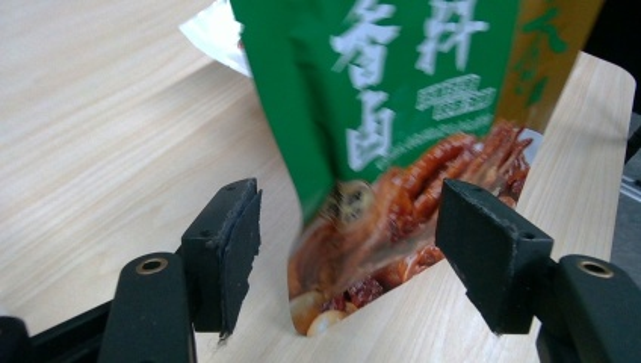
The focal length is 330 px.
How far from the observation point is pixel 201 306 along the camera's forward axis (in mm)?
72

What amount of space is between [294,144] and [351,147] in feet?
0.064

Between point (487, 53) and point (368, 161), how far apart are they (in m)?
0.059

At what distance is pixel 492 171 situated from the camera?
0.159m

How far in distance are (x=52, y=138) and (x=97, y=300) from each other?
13.0cm

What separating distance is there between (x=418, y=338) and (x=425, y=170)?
0.332ft

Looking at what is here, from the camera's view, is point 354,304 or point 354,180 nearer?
point 354,180

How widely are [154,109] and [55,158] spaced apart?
0.240 feet

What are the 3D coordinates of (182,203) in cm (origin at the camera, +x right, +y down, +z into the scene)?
(-8.9, 1.4, 21.1)

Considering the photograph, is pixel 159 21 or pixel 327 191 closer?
pixel 327 191

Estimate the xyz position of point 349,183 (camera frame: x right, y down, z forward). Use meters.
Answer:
(0.010, 0.001, 0.116)

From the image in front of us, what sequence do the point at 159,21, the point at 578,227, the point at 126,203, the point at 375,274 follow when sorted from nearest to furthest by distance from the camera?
the point at 375,274
the point at 126,203
the point at 578,227
the point at 159,21

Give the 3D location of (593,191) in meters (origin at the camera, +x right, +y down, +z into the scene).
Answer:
(0.211, 0.007, 0.252)

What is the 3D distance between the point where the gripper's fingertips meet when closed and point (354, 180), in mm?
9

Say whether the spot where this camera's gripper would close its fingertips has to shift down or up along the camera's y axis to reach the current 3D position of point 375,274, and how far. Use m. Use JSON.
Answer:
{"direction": "down", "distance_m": 0.040}

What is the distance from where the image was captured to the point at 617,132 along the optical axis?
11.64 inches

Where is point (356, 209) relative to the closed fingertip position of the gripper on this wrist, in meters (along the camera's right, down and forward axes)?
(0.004, 0.003, 0.011)

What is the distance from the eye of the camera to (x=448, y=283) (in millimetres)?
198

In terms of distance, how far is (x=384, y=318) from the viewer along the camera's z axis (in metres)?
0.183

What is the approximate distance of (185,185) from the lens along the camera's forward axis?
8.60 inches

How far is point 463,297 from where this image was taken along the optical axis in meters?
0.194

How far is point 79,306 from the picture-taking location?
0.171 m

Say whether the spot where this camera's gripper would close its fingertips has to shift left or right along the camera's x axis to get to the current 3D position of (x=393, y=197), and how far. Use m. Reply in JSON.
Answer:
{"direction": "right", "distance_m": 0.020}

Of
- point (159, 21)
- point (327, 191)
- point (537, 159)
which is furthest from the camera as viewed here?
point (159, 21)

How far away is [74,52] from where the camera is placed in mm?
283

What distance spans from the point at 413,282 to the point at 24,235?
22.9cm
